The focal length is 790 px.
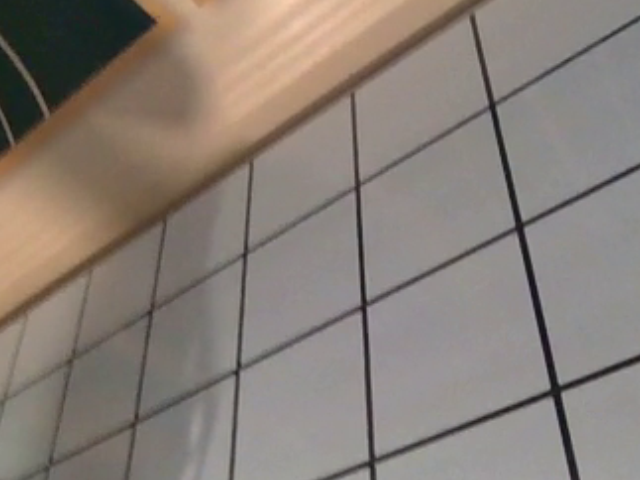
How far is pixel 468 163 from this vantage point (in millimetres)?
457

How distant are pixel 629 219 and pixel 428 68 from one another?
218 millimetres

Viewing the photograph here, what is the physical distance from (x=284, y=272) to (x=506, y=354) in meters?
0.19

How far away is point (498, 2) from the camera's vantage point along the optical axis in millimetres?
526

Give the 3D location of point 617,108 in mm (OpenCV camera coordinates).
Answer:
(152, -67, 404)

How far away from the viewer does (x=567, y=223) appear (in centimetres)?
38.2

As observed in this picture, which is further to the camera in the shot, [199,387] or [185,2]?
[185,2]

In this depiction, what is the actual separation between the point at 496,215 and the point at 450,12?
206 millimetres

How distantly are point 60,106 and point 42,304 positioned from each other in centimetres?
20.7

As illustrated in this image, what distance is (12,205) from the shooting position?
0.72 metres

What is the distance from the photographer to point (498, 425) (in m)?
0.34

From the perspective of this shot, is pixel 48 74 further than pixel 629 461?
Yes

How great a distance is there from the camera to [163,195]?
70.7 cm

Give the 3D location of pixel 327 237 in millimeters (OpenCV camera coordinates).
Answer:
(5, -1, 507)

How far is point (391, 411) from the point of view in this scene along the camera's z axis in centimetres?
38.9

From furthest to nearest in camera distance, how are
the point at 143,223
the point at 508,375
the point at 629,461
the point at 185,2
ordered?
the point at 143,223 > the point at 185,2 > the point at 508,375 > the point at 629,461

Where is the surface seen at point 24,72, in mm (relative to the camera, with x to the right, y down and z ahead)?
(-225, -126, 625)

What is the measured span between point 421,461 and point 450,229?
0.14m

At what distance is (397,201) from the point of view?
481 millimetres

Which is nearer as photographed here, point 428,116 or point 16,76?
point 428,116

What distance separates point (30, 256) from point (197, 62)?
0.28 meters

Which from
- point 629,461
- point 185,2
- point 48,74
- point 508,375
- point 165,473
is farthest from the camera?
point 48,74

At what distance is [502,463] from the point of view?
0.33 meters
